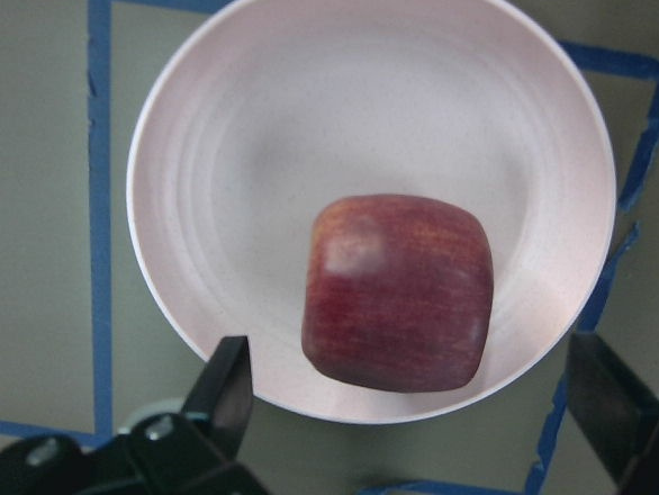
From fingertips to the apple, what's the distance, in centimeters? Number only. 1.8
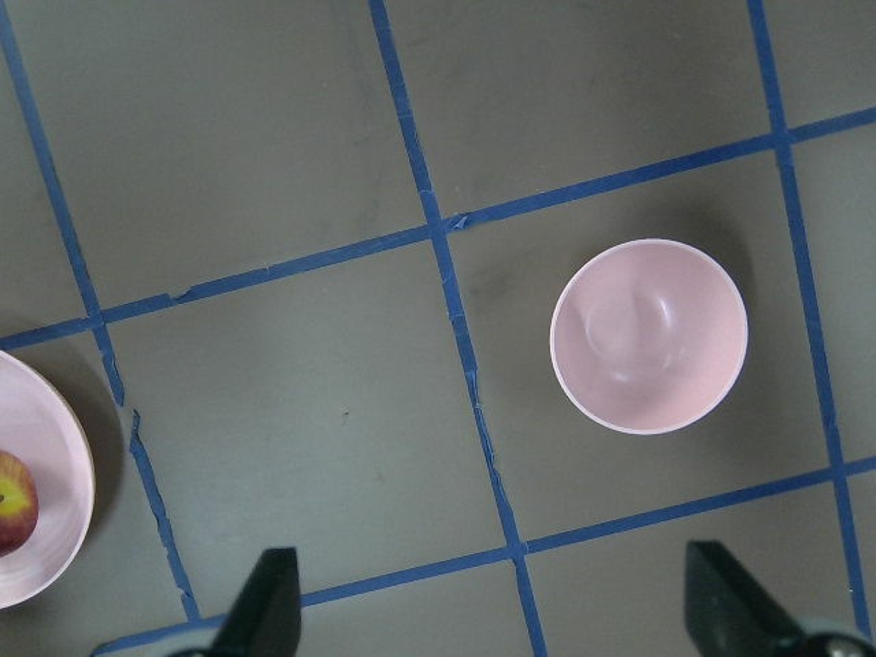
From fingertips to the bowl at pixel (649, 325), what's the distance, in centimeters? Number only. 30.5
